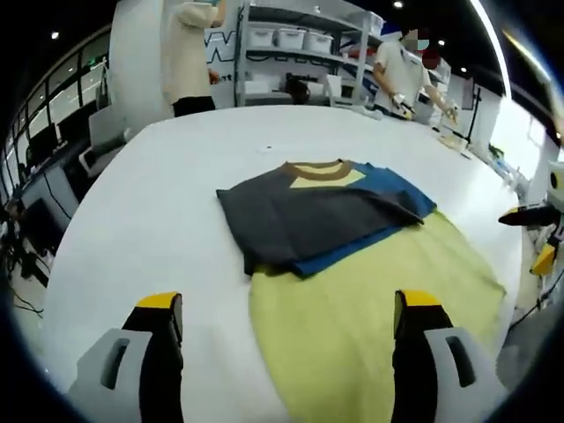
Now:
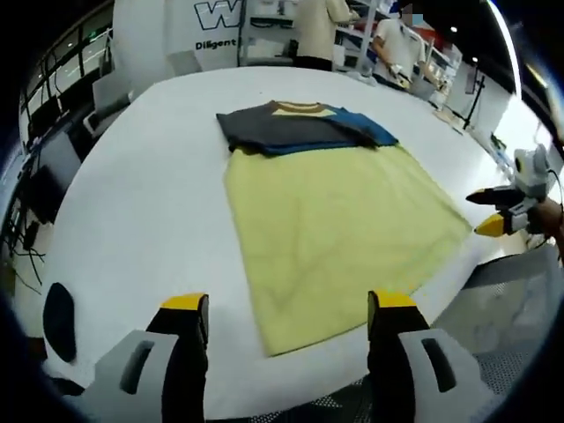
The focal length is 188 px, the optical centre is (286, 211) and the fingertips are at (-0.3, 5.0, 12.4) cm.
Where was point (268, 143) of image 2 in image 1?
[298, 254]
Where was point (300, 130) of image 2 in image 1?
[332, 219]
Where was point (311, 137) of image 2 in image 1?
[349, 232]
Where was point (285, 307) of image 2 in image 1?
out of view
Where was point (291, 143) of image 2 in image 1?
[327, 248]
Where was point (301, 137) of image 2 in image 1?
[337, 232]
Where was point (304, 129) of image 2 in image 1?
[337, 216]
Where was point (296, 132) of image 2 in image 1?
[329, 224]
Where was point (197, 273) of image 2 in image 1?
out of view
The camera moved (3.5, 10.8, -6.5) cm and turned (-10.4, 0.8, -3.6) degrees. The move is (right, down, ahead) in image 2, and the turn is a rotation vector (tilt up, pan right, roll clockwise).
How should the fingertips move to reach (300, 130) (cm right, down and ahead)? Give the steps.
Same point in image 1: (332, 219)
Lens distortion: too large to triangulate
Depth ≈ 30.0 cm
Right of the camera ≈ 2.4 cm
Down from the camera ≈ -13.8 cm
Offset = (right, down, depth) − fingertips = (2.4, -13.8, 30.0) − (-0.3, 5.0, 12.4) = (2.7, -18.8, 17.6) cm
If I closed now, would that point be between the fingertips? no
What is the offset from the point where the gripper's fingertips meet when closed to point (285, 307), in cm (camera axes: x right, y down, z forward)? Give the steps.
Same point in image 1: out of view, so can't triangulate
Depth ≈ 13.8 cm
Right of the camera ≈ -0.1 cm
Down from the camera ≈ 7.7 cm
Offset = (right, down, depth) − fingertips = (-0.1, 7.7, 13.8) − (-0.3, 5.0, 12.4) = (0.2, 2.7, 1.4) cm
If I closed now, would that point be between the fingertips? no
